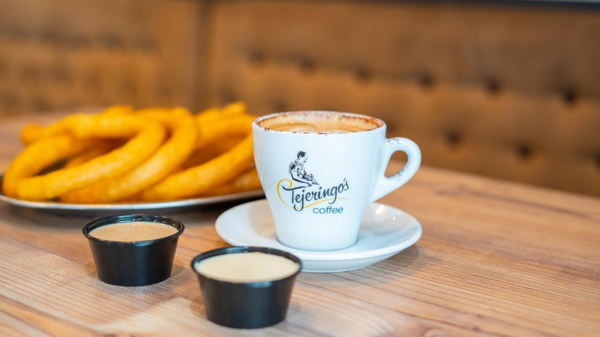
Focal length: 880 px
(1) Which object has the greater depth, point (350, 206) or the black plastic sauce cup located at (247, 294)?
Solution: It's point (350, 206).
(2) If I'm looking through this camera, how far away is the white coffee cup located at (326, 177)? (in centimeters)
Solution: Looks like 59.2cm.
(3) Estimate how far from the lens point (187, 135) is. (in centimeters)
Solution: It's roughly 69.2cm from the lens.
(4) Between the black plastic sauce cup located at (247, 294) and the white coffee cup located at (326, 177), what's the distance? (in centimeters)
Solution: About 11.7cm apart.
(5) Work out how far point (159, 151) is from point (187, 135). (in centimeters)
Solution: Roughly 2.9cm.
